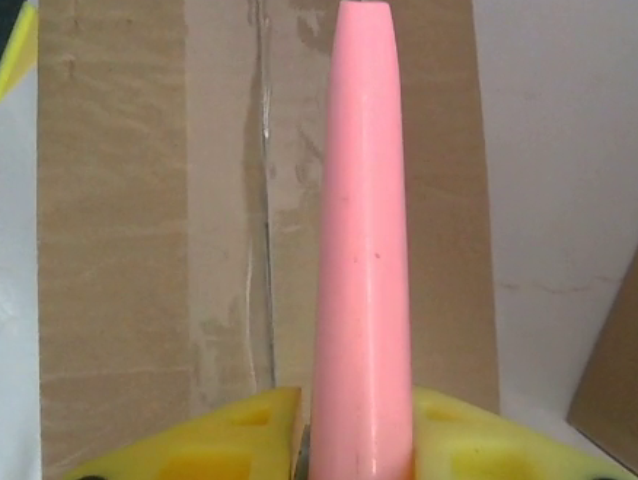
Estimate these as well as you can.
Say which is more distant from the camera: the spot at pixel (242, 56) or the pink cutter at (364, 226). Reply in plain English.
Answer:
Of the spot at pixel (242, 56) and the pink cutter at (364, 226), the camera is farther from the spot at pixel (242, 56).
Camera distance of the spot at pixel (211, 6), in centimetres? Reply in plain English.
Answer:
The distance from the camera to the spot at pixel (211, 6) is 16.9cm.
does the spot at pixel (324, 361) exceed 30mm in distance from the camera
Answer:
yes
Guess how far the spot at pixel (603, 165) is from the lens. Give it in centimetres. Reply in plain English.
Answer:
From the viewpoint of this photo, the spot at pixel (603, 165) is 33.5cm away.
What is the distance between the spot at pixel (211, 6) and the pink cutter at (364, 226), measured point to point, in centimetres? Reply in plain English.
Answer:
From the spot at pixel (211, 6) to the pink cutter at (364, 226) it is 12.7cm.
